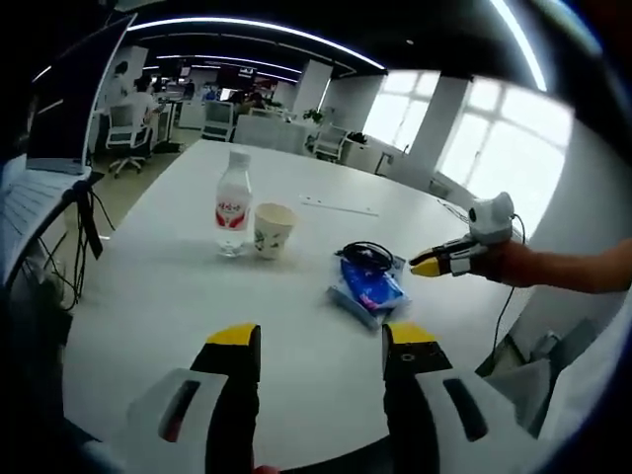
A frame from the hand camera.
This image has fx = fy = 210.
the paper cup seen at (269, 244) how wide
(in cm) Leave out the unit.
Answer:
5.9
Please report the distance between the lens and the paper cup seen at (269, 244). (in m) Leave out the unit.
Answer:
0.338
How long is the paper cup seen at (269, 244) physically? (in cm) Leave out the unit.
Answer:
9.3
